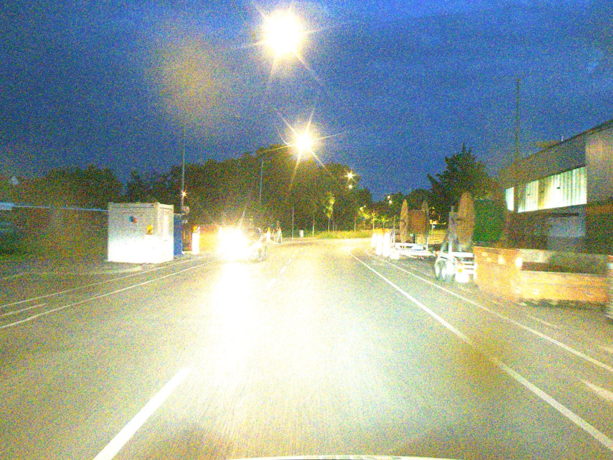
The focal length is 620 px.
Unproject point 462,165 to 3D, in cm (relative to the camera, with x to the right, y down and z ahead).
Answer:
(1688, -672, 6663)

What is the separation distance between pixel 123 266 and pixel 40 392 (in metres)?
17.2

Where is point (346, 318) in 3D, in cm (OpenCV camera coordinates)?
(68, 146, 1069)

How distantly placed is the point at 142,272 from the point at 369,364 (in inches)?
607

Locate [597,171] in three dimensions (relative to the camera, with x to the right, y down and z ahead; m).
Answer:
(11.45, -2.21, 24.04)

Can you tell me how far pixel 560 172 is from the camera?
43.3 m

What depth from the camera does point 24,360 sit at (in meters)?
7.63

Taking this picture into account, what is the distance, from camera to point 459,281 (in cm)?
1877

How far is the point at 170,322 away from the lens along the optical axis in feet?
33.7

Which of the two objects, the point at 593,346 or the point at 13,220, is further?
the point at 13,220

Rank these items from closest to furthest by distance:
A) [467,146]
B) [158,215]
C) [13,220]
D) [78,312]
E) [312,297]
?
[78,312], [312,297], [158,215], [13,220], [467,146]

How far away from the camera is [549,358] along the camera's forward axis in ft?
26.0

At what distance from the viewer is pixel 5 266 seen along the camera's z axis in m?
20.8

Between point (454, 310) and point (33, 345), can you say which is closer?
point (33, 345)

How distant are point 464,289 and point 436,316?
228 inches

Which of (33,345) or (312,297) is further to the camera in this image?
(312,297)

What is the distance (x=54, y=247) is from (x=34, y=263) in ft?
31.3

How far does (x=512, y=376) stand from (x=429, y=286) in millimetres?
10238

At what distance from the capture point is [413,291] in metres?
15.6

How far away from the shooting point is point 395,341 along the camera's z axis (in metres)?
8.64

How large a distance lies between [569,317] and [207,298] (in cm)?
748

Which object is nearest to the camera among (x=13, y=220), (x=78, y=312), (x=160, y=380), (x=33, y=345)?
(x=160, y=380)

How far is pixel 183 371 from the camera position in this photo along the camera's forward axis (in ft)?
22.4
